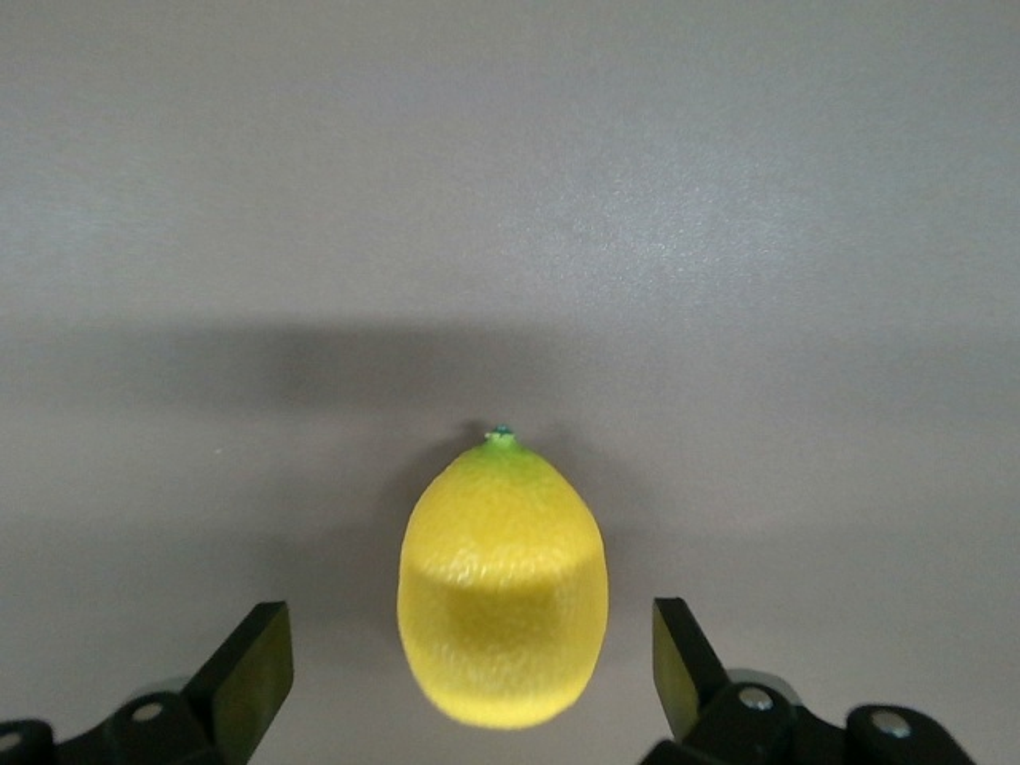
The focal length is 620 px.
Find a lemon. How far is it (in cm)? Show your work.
Location: (504, 582)
Opposite edges: (502, 426), (502, 727)
Span in pixels = 727 − 426 = 301 px
Actual span ≈ 8.0 cm
Distance from the camera = focal length × actual span ÷ span in pixels = 620 × 8.0 ÷ 301 = 16.5 cm
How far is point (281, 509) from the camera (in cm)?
18.5
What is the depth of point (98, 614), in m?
0.192
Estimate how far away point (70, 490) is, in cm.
18.5
